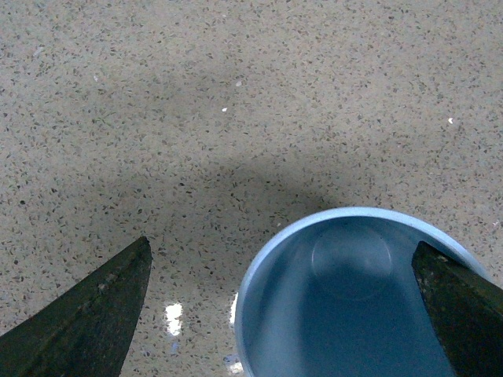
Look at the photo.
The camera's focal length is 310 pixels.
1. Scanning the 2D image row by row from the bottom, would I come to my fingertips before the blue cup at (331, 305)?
no
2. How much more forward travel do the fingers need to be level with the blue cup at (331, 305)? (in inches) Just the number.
1.5
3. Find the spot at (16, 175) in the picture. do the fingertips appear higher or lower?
lower
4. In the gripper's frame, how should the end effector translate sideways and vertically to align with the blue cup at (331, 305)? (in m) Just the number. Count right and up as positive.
[+0.033, -0.071]
